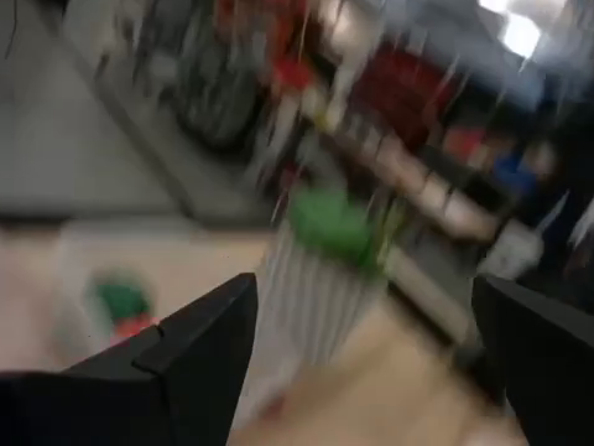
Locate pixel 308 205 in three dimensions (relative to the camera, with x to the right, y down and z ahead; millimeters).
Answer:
(13, -19, 432)

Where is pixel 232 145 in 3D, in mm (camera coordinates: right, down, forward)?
(-514, -620, 3272)

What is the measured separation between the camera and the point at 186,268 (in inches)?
19.40

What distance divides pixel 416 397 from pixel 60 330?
0.424 meters

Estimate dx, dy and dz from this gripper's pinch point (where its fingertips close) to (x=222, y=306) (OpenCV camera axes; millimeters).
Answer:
(-35, -2, -23)

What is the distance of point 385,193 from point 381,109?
1.898ft

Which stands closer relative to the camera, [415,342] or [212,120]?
[415,342]

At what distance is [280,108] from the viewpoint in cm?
308.3

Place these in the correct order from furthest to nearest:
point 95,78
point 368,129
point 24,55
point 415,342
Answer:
point 95,78, point 24,55, point 368,129, point 415,342

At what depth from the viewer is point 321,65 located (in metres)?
2.794

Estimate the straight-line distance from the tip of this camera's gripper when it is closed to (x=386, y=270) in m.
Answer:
0.339

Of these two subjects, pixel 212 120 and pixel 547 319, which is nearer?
pixel 547 319

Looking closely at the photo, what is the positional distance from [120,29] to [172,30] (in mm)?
532

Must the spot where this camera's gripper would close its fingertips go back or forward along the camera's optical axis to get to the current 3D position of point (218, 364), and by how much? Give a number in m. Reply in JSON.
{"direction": "back", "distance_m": 0.027}

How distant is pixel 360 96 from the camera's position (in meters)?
2.717

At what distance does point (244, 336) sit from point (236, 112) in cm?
321.6

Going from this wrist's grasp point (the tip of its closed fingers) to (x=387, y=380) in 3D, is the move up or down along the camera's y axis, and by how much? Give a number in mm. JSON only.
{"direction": "down", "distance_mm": 189}

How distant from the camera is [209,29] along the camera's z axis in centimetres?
322.3

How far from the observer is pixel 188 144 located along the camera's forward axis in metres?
3.296

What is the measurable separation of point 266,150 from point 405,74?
1171 millimetres

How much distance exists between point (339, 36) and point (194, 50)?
126.6cm

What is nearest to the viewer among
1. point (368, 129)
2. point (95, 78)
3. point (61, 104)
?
point (368, 129)

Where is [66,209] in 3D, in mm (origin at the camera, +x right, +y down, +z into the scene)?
(-1040, -59, 1895)

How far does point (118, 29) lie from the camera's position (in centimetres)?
376.1

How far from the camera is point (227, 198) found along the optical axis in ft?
9.433

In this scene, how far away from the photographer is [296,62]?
2.849m

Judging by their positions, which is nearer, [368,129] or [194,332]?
[194,332]
